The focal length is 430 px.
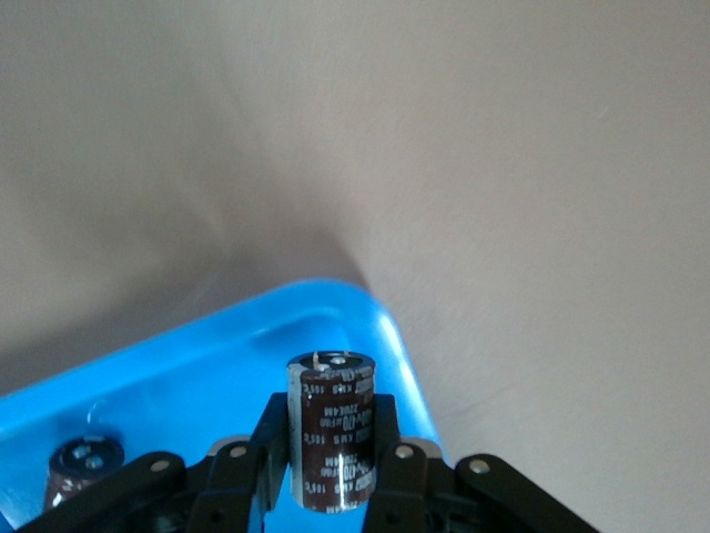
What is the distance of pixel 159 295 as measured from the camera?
7.66 inches

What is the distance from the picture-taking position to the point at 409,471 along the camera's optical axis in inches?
4.28

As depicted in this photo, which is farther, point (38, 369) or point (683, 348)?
point (683, 348)

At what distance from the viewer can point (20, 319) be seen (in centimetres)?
19.0

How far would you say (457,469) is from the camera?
0.360 ft

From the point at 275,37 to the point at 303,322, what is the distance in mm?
121

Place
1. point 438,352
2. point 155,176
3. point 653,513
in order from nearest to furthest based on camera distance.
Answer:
point 155,176
point 438,352
point 653,513

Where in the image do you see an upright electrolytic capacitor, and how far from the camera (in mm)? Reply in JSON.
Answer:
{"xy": [330, 426], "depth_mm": 131}

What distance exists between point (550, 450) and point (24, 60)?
0.31 meters

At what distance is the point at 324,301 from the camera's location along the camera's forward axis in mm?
170

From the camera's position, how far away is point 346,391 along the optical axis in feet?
0.43

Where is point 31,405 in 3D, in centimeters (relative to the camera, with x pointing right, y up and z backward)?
(-12.7, -5.2, -16.6)

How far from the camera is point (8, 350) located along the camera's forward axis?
19.3cm

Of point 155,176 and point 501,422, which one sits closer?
point 155,176

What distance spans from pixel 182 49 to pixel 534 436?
0.26 metres

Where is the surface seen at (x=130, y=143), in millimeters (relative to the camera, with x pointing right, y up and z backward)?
(-95, 53, -177)

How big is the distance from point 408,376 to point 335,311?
44mm

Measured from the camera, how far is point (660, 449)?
0.25 metres
